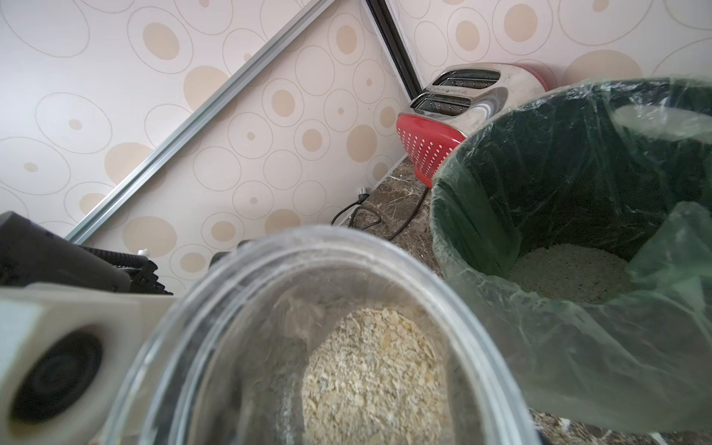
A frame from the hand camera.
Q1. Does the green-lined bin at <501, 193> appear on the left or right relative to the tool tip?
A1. right

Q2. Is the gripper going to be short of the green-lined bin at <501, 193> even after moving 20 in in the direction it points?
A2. Nope

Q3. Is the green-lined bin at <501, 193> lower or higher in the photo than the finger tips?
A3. Higher

